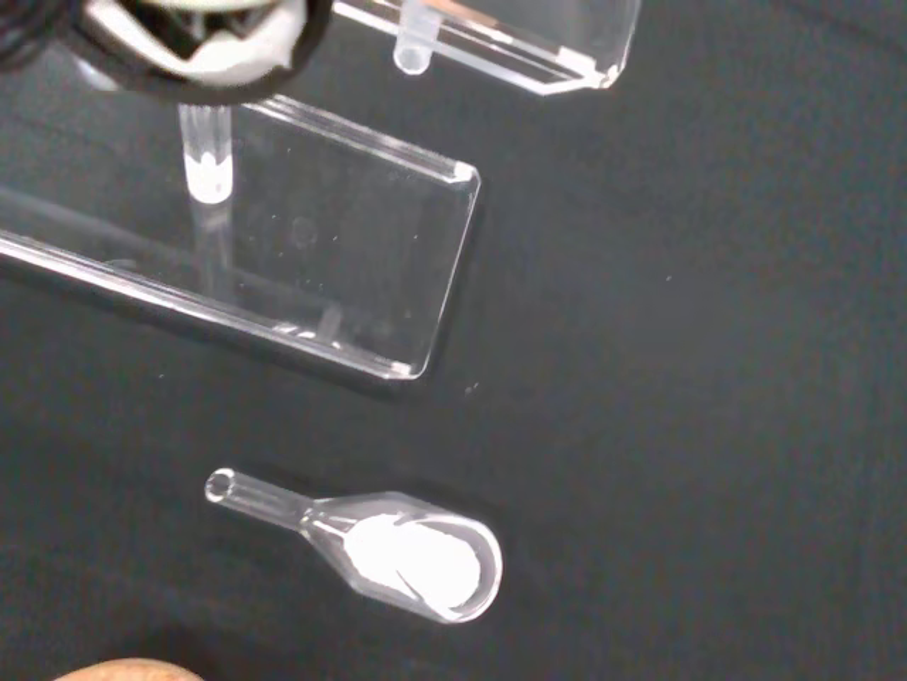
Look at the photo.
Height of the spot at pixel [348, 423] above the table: 0.0 centimetres.
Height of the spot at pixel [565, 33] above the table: 18.5 centimetres.
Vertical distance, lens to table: 31.8 centimetres.
